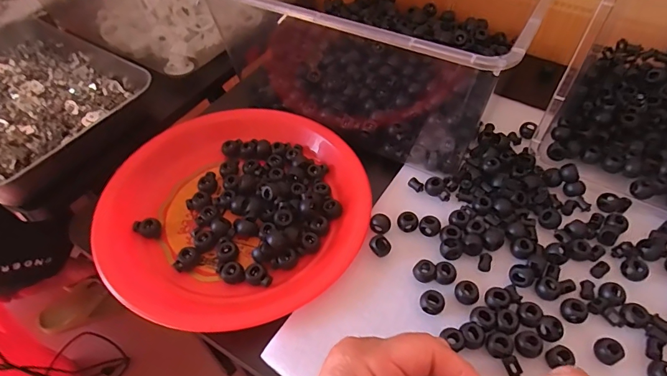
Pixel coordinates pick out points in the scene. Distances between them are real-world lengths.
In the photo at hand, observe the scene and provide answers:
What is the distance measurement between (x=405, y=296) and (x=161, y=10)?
1.581ft

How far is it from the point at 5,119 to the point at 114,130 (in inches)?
5.25

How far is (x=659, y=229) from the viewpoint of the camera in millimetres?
347

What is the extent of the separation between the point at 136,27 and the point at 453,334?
1.663 ft

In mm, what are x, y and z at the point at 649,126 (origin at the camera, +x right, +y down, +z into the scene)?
(306, -59, 398)

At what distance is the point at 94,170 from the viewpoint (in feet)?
1.413

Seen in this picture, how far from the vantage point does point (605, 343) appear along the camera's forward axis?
283mm

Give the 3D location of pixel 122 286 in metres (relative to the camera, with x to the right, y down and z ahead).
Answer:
(-0.161, 0.075, 0.314)

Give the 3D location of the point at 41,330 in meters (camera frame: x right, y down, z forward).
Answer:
(-0.734, 0.359, 1.035)

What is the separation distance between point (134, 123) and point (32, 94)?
13.0 centimetres

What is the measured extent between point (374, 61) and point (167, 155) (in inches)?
9.30

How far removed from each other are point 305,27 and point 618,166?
0.356 m

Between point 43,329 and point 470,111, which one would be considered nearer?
point 470,111

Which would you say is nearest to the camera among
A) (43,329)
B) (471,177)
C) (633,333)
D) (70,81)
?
(633,333)

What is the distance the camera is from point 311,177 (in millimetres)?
391

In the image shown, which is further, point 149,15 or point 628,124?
point 149,15

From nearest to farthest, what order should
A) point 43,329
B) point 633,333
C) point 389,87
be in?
1. point 633,333
2. point 389,87
3. point 43,329

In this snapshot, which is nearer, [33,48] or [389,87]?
[389,87]

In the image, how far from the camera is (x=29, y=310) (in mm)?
1050

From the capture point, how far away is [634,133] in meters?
0.396

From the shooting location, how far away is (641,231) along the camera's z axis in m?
0.349

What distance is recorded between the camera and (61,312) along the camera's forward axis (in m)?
1.072

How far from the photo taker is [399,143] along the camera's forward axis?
1.314ft
